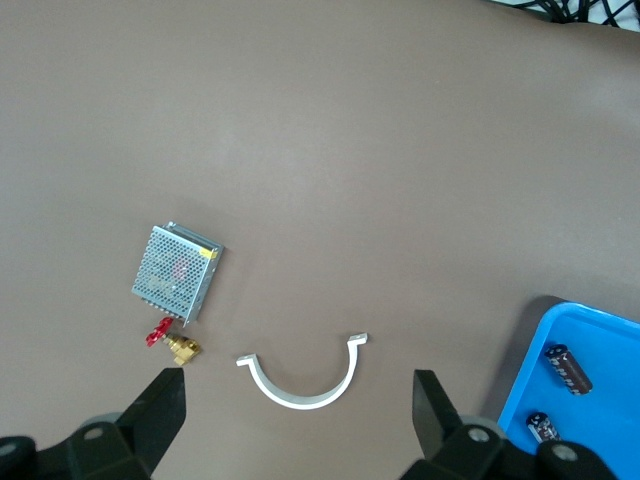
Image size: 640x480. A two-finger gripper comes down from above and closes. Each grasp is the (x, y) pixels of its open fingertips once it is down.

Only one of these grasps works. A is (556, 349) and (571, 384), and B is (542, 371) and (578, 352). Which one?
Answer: B

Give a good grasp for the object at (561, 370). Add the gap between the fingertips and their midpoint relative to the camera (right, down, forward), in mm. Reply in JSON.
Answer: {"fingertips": [[546, 374], [580, 356]], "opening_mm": 49, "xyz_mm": [324, 164, 518]}

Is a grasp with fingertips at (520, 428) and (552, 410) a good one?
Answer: Yes

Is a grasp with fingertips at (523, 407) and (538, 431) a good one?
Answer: Yes

